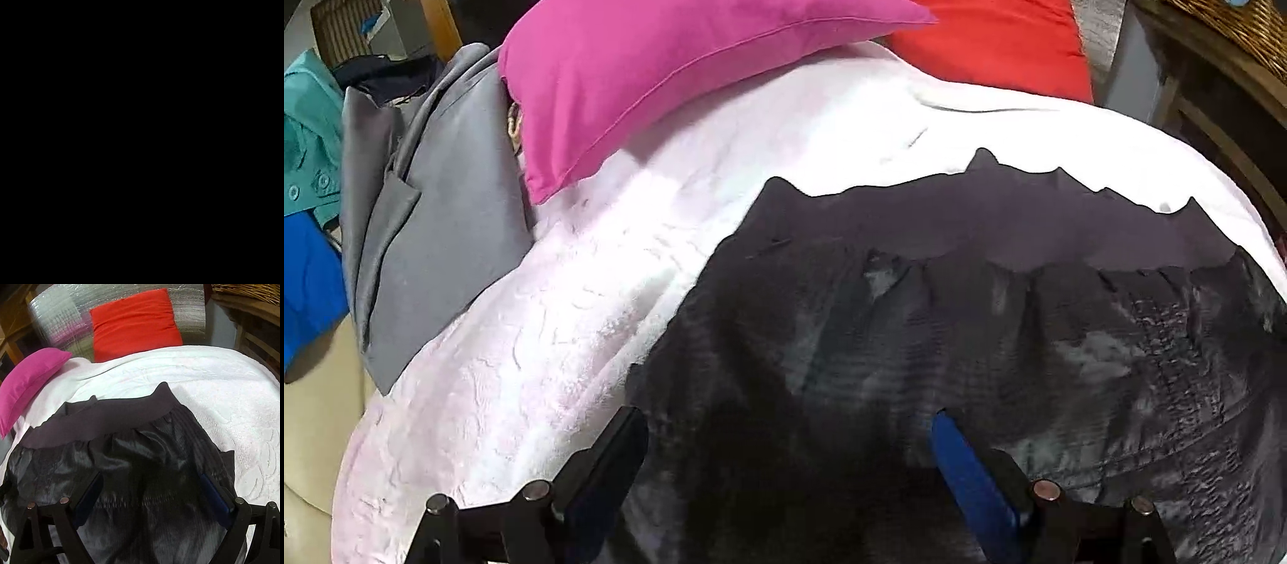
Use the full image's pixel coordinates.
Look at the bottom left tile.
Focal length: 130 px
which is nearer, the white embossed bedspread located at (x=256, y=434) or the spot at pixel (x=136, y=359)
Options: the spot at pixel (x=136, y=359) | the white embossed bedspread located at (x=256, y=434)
the white embossed bedspread located at (x=256, y=434)
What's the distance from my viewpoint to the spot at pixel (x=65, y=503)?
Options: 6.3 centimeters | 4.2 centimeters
6.3 centimeters
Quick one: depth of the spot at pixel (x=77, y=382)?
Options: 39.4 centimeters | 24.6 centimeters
39.4 centimeters
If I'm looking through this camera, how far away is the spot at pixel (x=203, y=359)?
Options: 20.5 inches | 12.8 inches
12.8 inches
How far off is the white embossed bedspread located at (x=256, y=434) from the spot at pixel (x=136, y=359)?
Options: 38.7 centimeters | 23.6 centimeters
38.7 centimeters
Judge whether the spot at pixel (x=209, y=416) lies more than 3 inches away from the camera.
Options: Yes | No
Yes
